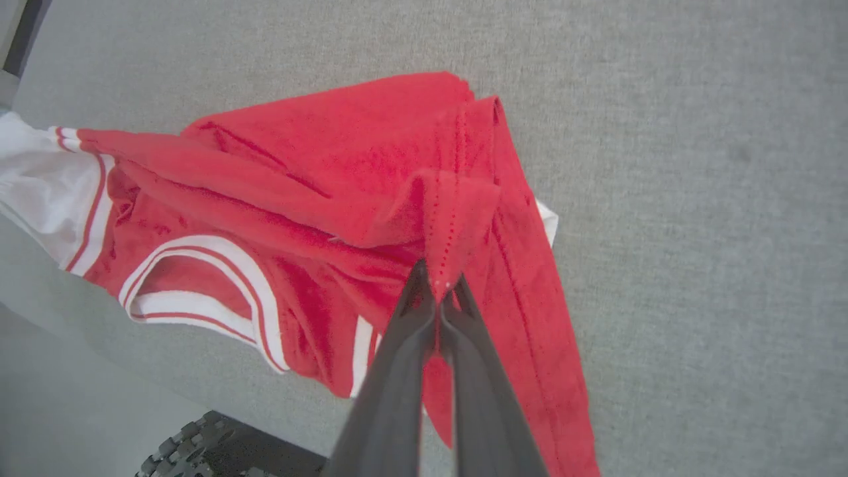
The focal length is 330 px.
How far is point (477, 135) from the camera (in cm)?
13.9
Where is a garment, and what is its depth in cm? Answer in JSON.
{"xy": [371, 152], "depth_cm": 15.9}
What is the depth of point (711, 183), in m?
0.14
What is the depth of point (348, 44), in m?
0.20
